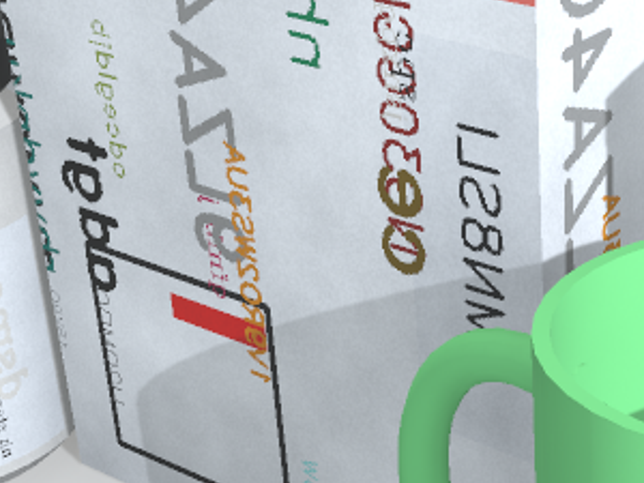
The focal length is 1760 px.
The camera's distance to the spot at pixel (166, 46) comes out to 37.9 centimetres.
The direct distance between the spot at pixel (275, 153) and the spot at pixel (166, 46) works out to 3.4 centimetres.
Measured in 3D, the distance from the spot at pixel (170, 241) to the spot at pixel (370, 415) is 6.3 centimetres.
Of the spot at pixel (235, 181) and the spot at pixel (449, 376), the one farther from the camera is the spot at pixel (235, 181).
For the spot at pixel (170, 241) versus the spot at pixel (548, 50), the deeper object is the spot at pixel (170, 241).
